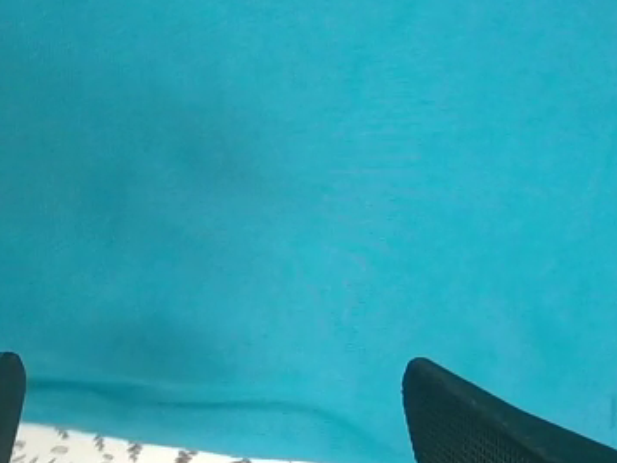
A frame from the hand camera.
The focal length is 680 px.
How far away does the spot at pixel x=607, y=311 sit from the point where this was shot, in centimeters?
About 26.2 cm from the camera.
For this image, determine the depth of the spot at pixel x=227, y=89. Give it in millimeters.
It's roughly 183 mm from the lens.
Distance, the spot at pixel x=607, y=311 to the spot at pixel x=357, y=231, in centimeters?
That's roughly 10.9 cm.
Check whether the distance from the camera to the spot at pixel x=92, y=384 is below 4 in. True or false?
False
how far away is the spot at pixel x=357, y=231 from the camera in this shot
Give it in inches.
About 8.4 in.
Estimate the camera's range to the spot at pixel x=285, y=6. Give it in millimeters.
Its depth is about 181 mm.
